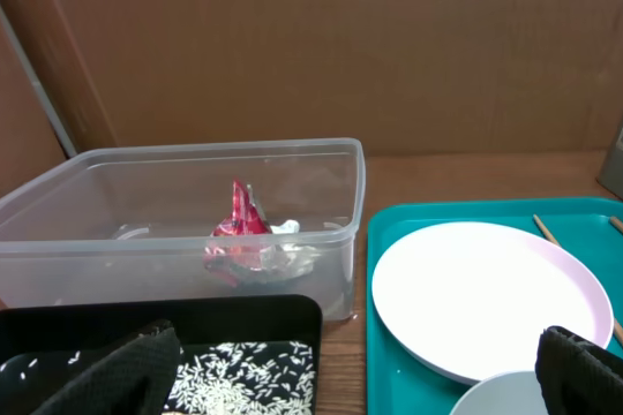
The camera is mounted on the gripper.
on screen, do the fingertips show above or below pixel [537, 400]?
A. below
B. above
B. above
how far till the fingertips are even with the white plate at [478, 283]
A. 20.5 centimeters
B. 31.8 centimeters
A. 20.5 centimeters
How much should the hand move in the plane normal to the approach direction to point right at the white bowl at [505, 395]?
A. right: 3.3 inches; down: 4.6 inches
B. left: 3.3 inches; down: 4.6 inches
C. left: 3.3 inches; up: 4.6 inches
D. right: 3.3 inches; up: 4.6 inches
A. right: 3.3 inches; down: 4.6 inches
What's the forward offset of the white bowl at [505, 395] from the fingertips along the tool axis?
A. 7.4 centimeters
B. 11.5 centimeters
A. 7.4 centimeters
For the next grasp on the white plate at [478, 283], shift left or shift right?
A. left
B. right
B. right
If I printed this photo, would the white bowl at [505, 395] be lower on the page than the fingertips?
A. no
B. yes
B. yes
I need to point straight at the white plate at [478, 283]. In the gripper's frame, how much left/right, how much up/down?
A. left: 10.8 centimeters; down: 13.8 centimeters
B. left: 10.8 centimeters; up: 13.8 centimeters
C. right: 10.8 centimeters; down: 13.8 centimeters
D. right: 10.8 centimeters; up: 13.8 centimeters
C. right: 10.8 centimeters; down: 13.8 centimeters
